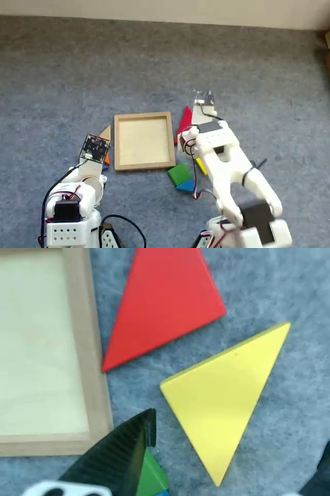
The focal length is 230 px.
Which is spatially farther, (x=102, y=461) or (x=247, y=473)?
(x=247, y=473)

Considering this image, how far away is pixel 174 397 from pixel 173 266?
2.42 inches

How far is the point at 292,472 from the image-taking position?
0.13 m

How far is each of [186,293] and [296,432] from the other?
0.09m

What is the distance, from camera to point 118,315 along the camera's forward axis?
11.1 cm

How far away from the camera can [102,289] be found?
0.12 m

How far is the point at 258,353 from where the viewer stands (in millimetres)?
109

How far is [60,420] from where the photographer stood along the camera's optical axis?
13.3 cm

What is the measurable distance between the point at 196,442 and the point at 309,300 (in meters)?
0.09

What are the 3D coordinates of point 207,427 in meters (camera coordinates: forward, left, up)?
(0.119, -0.019, -0.028)

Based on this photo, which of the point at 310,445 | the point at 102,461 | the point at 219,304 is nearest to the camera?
the point at 102,461

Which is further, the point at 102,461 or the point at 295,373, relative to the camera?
the point at 295,373

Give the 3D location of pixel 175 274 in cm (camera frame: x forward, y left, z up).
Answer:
(10.5, -0.2, 4.4)

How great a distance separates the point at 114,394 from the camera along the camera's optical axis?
130 mm

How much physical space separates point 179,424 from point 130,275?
81 millimetres

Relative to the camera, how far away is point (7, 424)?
0.444 ft

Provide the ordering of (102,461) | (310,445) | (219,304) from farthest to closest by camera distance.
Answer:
(310,445), (219,304), (102,461)

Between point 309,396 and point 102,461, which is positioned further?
point 309,396

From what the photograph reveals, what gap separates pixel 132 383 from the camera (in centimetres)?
12.8

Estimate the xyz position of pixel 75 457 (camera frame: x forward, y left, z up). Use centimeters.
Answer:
(14.3, 5.8, -5.2)

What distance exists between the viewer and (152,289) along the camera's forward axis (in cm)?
10.7

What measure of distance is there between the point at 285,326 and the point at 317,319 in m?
0.02

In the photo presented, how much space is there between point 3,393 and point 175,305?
0.11m
